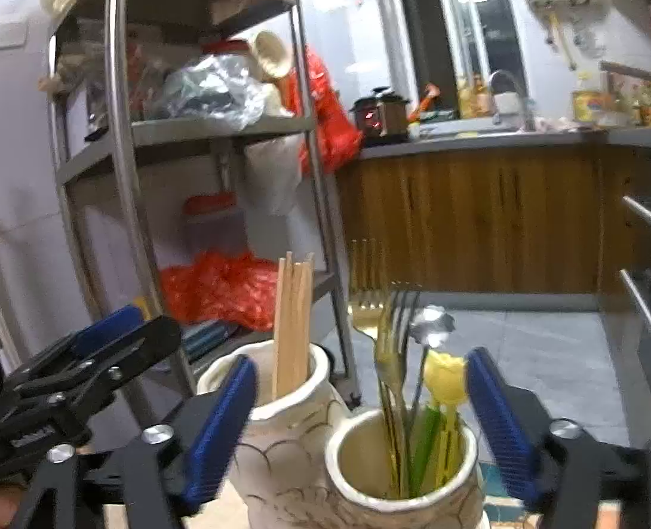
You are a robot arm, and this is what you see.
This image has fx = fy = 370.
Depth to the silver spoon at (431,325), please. Approx. 210 millimetres.
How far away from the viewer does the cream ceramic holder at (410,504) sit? Approx. 138 millimetres.
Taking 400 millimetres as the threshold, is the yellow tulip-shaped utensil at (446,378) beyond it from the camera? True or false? False.
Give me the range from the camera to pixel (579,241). Approx. 1253 millimetres.
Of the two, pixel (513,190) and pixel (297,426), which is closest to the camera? Pixel (297,426).
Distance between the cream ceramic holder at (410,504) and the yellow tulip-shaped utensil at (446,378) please Approx. 71 millimetres.
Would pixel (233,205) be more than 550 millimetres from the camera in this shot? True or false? True.
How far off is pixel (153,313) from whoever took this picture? Approx. 556 millimetres.
